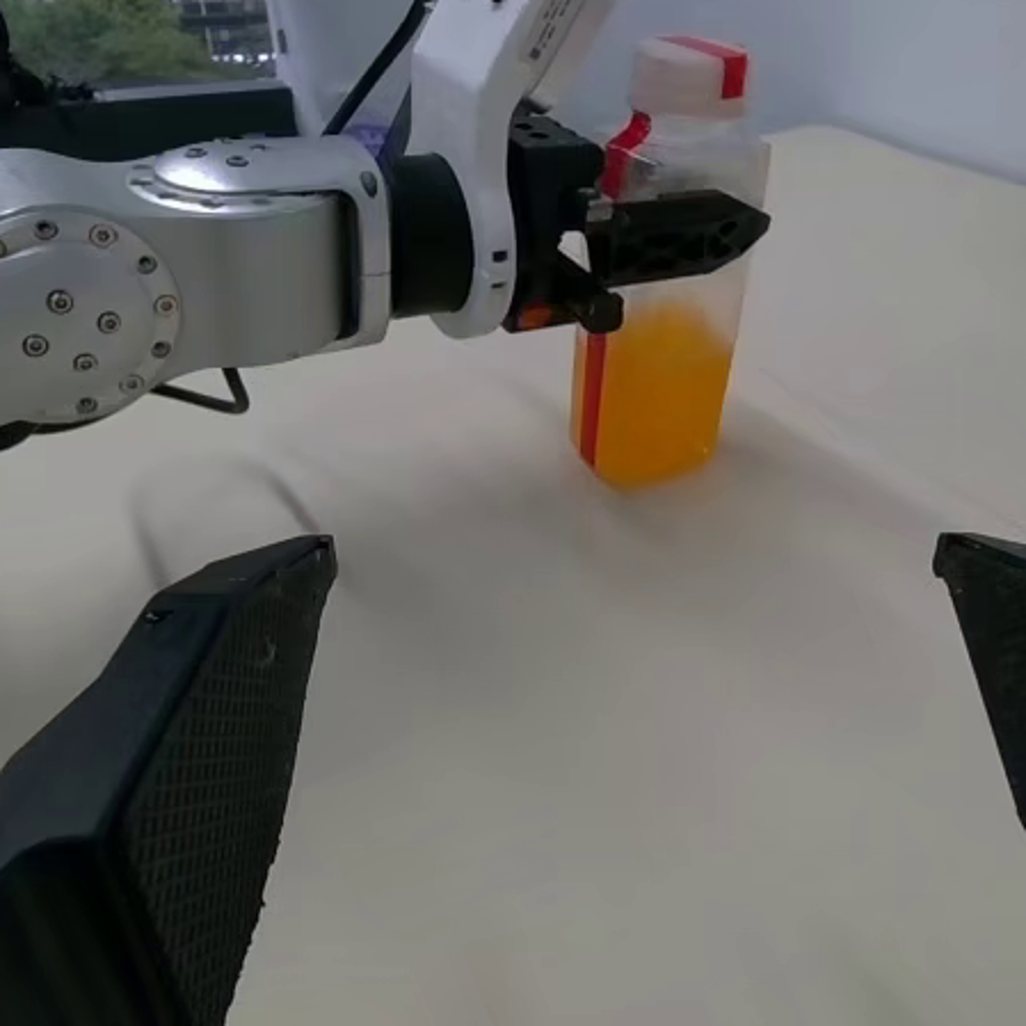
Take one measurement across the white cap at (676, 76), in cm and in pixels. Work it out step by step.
True size ≈ 3.5 cm
Edges: (634, 74), (746, 80)
Size in pixels = √((746 - 634)² + (80 - 74)²) = 112 px
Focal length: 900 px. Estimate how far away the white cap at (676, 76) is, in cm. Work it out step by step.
Distance = focal length × true size / size in pixels = 900 × 3.5 / 112 = 28.1 cm
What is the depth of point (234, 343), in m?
0.247
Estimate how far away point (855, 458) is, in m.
0.373
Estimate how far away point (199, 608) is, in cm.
7.5
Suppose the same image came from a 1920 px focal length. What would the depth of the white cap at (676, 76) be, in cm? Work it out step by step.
Distance = focal length × true size / size in pixels = 1920 × 3.5 / 112 = 60.0 cm
